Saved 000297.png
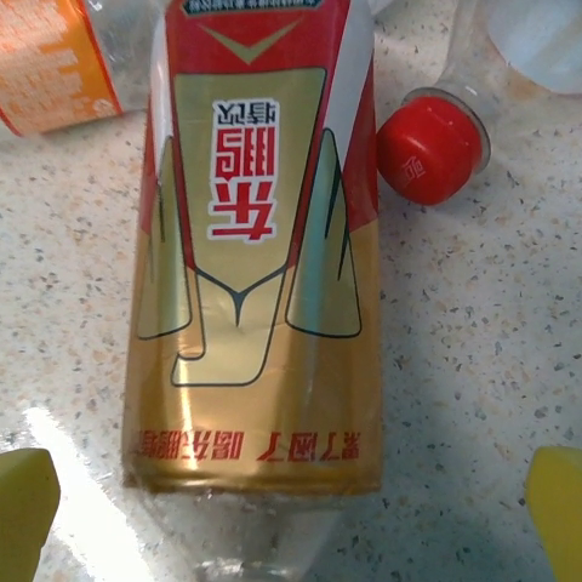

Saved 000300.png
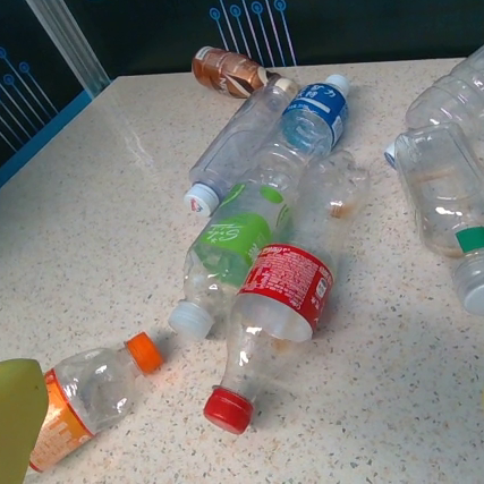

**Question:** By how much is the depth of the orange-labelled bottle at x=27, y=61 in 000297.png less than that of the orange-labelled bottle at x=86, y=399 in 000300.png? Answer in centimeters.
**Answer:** 16.0 cm

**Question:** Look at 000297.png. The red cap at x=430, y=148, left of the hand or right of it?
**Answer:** right

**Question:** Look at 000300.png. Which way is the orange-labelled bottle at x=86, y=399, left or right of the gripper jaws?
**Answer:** left

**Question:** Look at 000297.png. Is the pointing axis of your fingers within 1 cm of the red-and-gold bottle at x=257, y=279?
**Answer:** no

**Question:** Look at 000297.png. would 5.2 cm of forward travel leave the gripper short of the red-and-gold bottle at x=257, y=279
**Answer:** no

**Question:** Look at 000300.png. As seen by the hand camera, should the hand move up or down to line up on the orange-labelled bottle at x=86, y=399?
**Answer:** down

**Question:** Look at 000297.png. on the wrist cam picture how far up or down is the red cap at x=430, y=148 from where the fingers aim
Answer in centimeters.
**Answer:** 5.1 cm up

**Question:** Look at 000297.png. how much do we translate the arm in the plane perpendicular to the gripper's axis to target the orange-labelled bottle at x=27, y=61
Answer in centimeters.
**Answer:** 8.7 cm left and 7.3 cm up

